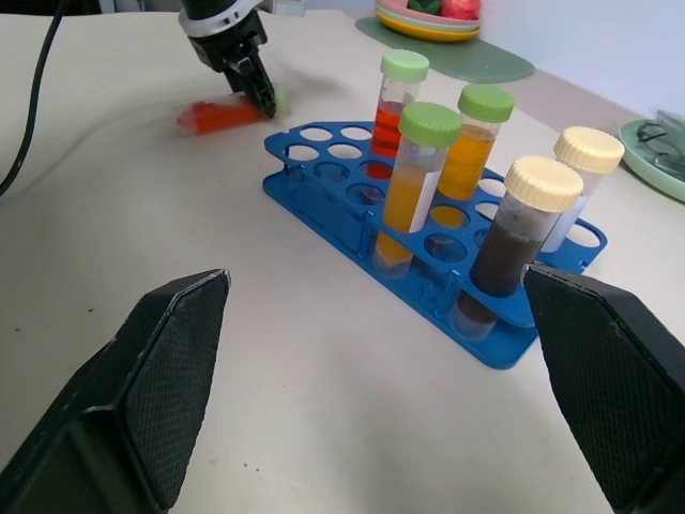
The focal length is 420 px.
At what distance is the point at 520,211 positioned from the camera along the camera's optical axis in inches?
8.30

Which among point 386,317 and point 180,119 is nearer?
point 386,317

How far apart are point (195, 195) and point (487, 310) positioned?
0.238m

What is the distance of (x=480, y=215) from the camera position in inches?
12.36

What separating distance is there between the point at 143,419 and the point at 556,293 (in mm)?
79

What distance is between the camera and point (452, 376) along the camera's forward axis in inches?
9.67

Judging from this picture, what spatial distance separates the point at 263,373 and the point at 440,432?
0.321ft

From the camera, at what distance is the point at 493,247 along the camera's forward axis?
0.749 ft

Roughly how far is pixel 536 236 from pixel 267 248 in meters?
0.178

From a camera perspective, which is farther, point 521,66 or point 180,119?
point 521,66

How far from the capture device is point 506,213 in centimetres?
21.7

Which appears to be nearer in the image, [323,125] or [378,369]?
[378,369]

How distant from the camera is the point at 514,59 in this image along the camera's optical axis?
2.368 feet

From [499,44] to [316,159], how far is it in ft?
1.994

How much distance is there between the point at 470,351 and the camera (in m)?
0.259

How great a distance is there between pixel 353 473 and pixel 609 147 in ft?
0.741

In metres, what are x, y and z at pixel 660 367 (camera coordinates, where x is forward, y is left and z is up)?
(0.060, -0.047, -0.016)

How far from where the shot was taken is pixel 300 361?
240 mm

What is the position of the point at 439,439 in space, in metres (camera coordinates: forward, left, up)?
(0.213, -0.052, -0.094)

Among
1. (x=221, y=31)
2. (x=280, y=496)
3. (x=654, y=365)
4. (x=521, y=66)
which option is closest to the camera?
(x=654, y=365)

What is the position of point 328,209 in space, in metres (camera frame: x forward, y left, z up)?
(0.311, 0.006, 0.033)

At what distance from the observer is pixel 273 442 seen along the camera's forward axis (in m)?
0.203

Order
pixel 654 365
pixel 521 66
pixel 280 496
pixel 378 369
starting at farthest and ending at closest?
pixel 521 66, pixel 378 369, pixel 280 496, pixel 654 365
